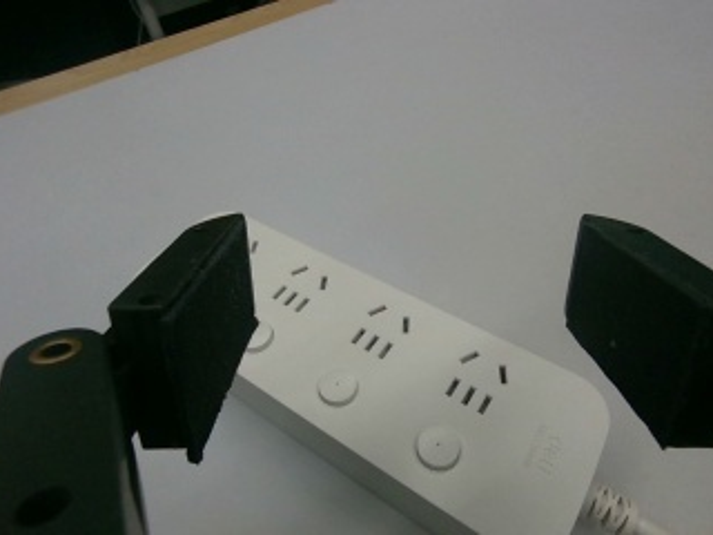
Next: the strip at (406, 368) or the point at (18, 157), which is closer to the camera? the strip at (406, 368)
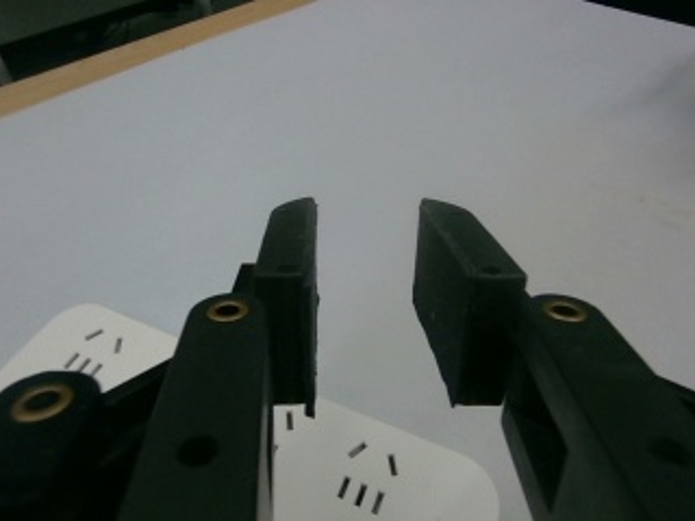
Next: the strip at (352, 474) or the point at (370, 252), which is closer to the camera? the strip at (352, 474)
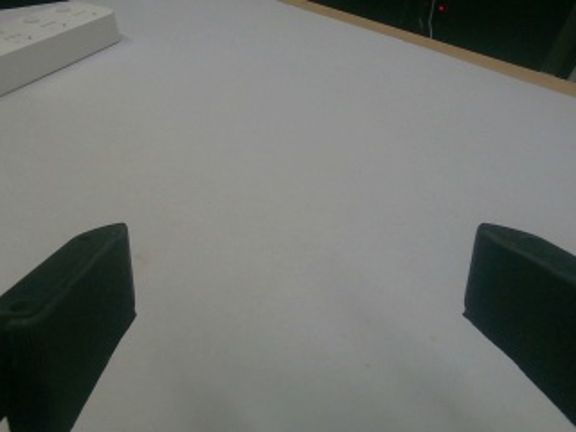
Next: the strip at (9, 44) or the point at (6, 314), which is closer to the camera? the point at (6, 314)
